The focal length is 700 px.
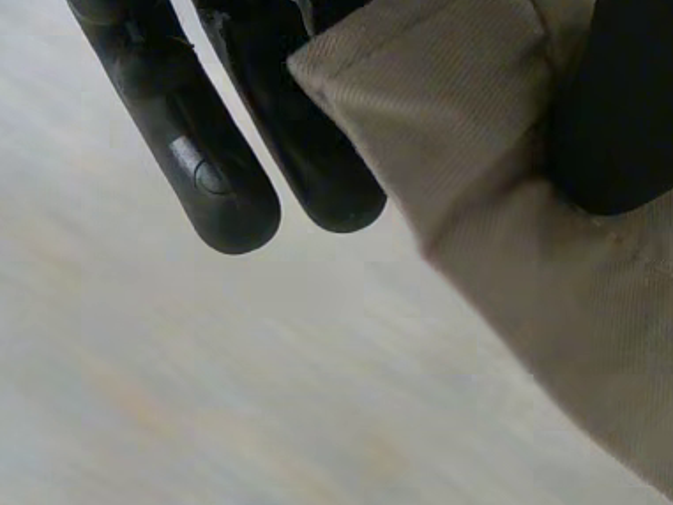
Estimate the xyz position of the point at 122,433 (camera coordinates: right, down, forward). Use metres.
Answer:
(-0.173, 0.148, 0.594)

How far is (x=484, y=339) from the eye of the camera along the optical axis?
54.7 cm

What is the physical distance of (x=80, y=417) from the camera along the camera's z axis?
60.4 cm

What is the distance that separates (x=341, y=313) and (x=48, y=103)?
34.3 centimetres

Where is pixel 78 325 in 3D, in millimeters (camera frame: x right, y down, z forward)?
(-217, 62, 621)

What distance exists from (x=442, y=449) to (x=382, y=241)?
175mm

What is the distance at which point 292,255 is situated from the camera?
1.951ft

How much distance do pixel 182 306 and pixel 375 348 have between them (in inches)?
6.62

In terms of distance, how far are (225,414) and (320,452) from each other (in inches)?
3.34

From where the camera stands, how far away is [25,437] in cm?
61.0

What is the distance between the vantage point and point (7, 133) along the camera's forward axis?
2.212 ft

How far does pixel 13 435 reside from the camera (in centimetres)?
61.3

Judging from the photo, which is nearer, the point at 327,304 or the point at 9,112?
the point at 327,304

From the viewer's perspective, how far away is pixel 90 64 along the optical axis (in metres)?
0.67

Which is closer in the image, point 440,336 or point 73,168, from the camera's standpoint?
point 440,336

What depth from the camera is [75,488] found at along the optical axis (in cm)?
59.3

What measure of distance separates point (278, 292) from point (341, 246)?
0.214ft

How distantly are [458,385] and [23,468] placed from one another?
364 mm

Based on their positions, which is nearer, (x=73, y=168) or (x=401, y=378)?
(x=401, y=378)

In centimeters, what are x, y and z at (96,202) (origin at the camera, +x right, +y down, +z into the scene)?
(-21.0, -4.5, 64.2)

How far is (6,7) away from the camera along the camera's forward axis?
70.4 centimetres
